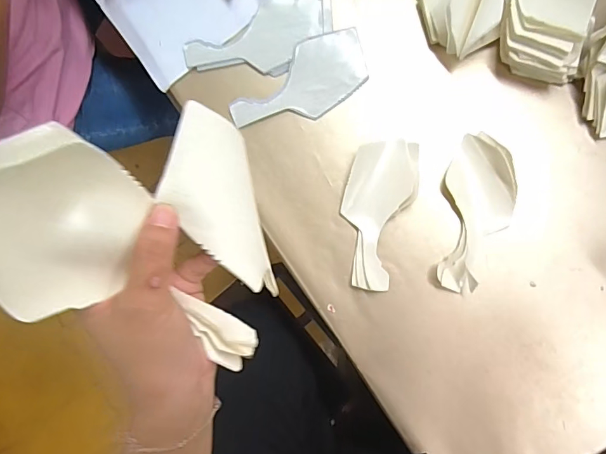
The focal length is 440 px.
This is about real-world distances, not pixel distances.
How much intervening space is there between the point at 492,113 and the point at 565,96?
0.275 feet

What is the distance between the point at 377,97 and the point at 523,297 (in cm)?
29.7

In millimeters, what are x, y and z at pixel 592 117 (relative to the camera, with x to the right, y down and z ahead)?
(331, -125, 501)

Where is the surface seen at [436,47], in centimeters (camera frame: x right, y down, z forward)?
(16.4, -21.9, 53.5)

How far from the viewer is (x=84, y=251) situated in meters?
0.229

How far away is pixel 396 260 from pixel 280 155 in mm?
194

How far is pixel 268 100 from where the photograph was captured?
555mm

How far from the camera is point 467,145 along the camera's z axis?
1.708 feet

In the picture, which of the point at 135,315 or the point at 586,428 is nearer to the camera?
the point at 135,315

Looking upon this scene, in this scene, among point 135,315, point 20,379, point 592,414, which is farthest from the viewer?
point 20,379

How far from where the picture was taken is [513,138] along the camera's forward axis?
52.1 cm

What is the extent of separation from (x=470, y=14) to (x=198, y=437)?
502 mm

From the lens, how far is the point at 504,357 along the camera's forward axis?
1.683ft

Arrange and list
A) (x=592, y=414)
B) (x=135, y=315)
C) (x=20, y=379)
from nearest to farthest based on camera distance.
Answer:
(x=135, y=315) → (x=592, y=414) → (x=20, y=379)

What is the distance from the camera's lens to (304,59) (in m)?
0.548

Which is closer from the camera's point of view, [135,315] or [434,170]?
[135,315]

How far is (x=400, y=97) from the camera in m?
0.544

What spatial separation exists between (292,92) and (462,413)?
44.0cm

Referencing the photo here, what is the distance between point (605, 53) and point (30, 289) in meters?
0.570

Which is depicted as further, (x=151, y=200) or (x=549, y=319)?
(x=549, y=319)

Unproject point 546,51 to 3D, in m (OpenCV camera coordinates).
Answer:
(0.266, -0.191, 0.477)

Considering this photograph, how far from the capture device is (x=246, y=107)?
55.5 centimetres

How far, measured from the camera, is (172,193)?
0.244 m
